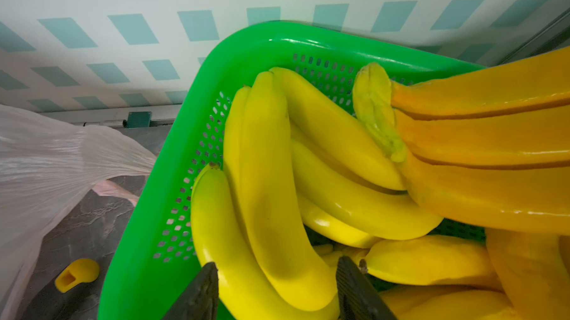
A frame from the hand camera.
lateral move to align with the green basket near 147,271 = 0.081 metres left
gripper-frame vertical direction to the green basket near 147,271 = down
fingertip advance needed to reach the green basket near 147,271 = 0.027 metres
